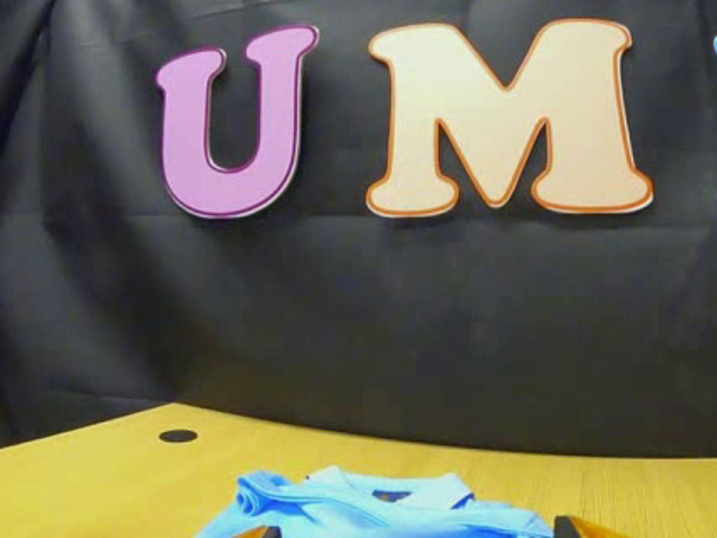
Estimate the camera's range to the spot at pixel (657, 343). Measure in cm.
55.8 cm.

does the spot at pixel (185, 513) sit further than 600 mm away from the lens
No.

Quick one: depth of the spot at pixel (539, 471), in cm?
55.4 cm.

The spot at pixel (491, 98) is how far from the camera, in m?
0.647 m.

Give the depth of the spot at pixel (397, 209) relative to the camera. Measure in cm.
67.3 cm.

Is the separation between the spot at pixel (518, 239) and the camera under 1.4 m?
Yes.

